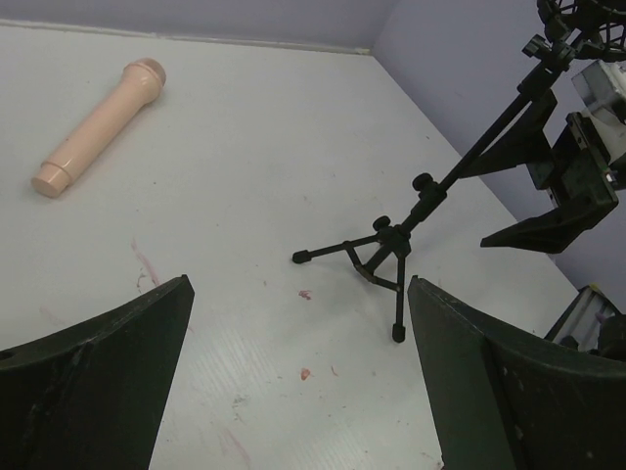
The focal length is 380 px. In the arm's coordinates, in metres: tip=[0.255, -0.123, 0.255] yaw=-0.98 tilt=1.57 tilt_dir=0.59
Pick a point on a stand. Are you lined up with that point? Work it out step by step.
Stand: at (555, 56)
Where the gripper would land if it went straight down: (186, 431)
Error right in the picture ≈ 0.182 m
Error up in the picture ≈ 0.223 m
Picture right, in the arm's axes = (cos(yaw), sin(yaw)) = (cos(-0.98), sin(-0.98)) = (0.557, -0.830)
Picture up, in the arm's axes = (-sin(yaw), cos(yaw)) = (0.830, 0.557)
Move = error right · picture right + error up · picture up = 0.182 · (0.557, -0.830) + 0.223 · (0.830, 0.557) = (0.286, -0.027) m
New position = tip + move = (0.255, -0.123) + (0.286, -0.027) = (0.541, -0.150) m
Distance to move = √(0.286² + (-0.027)²) = 0.287 m
Lined up (within 0.02 m)? 0.287 ≥ 0.02, so no
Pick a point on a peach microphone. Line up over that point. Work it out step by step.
Peach microphone: at (142, 82)
Where the gripper would land if it went straight down: (186, 431)
Error right in the picture ≈ -0.142 m
Error up in the picture ≈ 0.365 m
Picture right, in the arm's axes = (cos(yaw), sin(yaw)) = (cos(-0.98), sin(-0.98)) = (0.557, -0.830)
Picture up, in the arm's axes = (-sin(yaw), cos(yaw)) = (0.830, 0.557)
Move = error right · picture right + error up · picture up = -0.142 · (0.557, -0.830) + 0.365 · (0.830, 0.557) = (0.224, 0.321) m
New position = tip + move = (0.255, -0.123) + (0.224, 0.321) = (0.479, 0.198) m
Distance to move = √(0.224² + 0.321²) = 0.391 m
Already lined up (within 0.02 m)? 0.391 ≥ 0.02, so no
